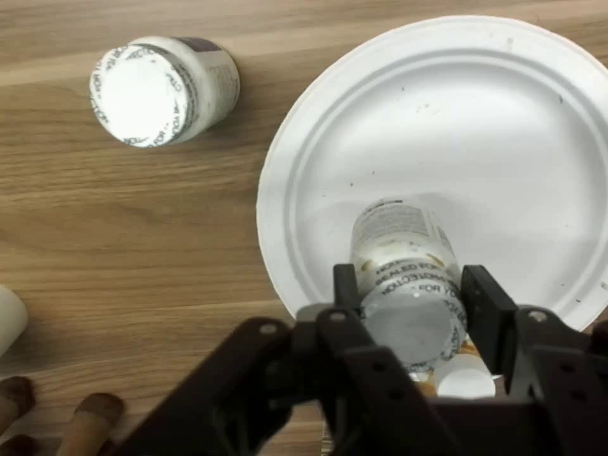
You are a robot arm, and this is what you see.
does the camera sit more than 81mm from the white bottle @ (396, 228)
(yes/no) yes
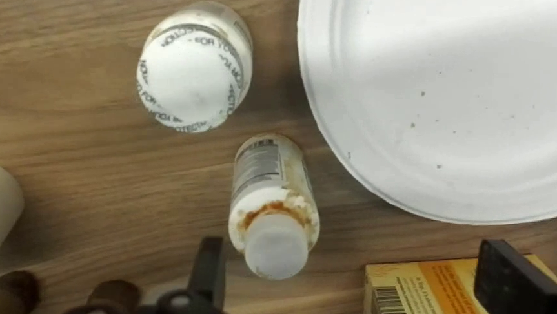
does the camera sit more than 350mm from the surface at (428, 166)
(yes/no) no
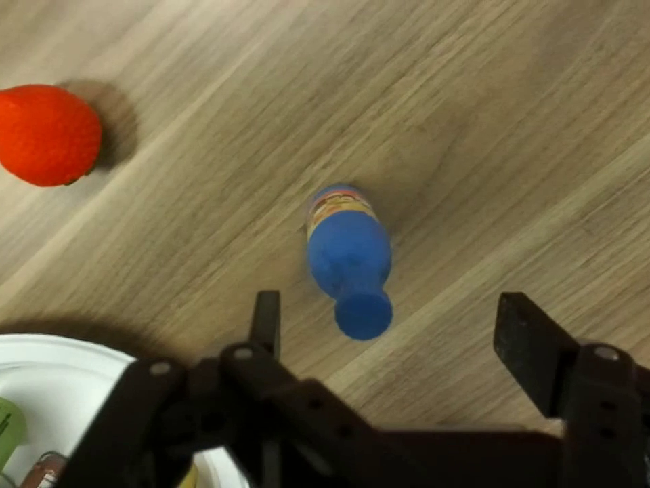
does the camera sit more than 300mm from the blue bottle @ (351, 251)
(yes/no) no
